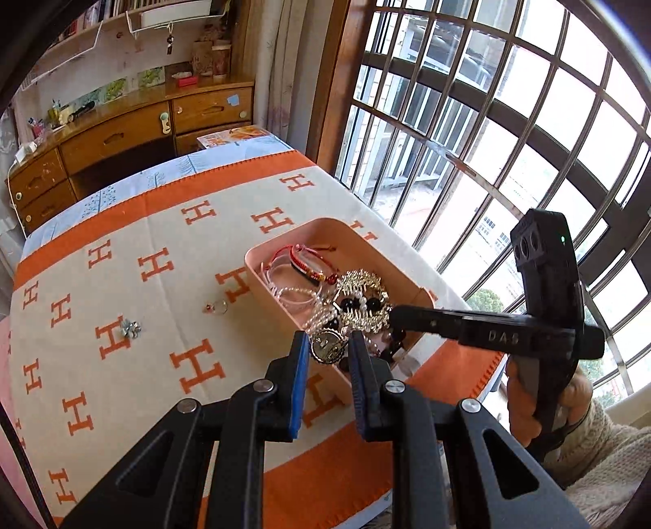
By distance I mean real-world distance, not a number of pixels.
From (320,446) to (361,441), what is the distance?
37mm

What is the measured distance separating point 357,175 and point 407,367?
0.828m

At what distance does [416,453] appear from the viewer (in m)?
0.046

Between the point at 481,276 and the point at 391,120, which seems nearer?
the point at 481,276

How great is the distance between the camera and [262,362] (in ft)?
0.740

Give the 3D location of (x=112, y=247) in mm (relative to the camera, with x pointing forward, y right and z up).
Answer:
(268, -309, 42)

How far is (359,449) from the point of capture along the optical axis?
0.612 feet

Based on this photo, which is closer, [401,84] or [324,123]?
[401,84]

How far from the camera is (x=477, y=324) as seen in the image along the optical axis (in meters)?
0.132

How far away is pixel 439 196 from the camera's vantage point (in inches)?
24.58

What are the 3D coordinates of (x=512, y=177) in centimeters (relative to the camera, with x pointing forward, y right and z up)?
(42.1, 43.3, 22.8)

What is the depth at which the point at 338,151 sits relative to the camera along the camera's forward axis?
914 mm

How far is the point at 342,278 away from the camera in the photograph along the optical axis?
26.8 centimetres

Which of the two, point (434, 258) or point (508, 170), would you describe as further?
point (434, 258)

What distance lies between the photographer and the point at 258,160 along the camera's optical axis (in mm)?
442

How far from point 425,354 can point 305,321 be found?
13.9 cm

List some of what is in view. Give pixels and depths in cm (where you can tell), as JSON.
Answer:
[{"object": "flower brooch", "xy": [130, 327], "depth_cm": 20.8}, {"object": "pink box", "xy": [276, 296]}, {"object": "small ring", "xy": [217, 307]}, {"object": "round gold medallion", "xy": [325, 346], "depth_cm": 12.6}, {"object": "orange-and-cream blanket", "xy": [162, 227], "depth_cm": 30.5}]

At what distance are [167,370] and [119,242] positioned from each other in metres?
0.220
